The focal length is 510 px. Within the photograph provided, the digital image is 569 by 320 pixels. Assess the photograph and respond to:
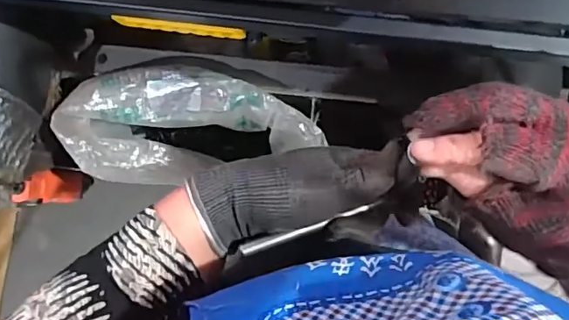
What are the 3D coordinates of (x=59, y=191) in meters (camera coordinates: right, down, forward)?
(-0.308, 0.043, 0.681)

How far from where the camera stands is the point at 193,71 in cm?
56.8

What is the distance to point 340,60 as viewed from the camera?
72.4cm

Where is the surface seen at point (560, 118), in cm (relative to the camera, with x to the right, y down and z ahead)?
(14.7, -2.2, 28.5)

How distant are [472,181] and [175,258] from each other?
0.19 m

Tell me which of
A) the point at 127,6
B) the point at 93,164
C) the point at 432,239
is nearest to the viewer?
the point at 432,239

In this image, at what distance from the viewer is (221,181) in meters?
0.34

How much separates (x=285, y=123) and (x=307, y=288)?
331mm

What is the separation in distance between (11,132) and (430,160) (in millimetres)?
440

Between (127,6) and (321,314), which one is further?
(127,6)

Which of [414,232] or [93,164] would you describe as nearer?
[414,232]

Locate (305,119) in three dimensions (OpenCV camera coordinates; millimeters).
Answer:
(22, -45, 580)

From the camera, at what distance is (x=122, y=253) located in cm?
33.1

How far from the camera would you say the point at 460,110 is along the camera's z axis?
28.9cm

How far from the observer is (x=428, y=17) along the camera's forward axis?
398 millimetres

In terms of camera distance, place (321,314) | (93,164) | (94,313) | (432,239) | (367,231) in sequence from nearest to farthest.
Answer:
(321,314)
(94,313)
(367,231)
(432,239)
(93,164)

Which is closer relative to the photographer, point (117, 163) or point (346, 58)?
point (117, 163)

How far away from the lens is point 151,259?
0.33m

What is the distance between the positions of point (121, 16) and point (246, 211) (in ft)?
0.76

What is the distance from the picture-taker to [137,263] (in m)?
0.33

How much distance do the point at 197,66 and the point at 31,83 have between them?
18.2cm

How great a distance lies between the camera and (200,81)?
568 mm

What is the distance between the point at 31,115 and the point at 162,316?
1.079 feet
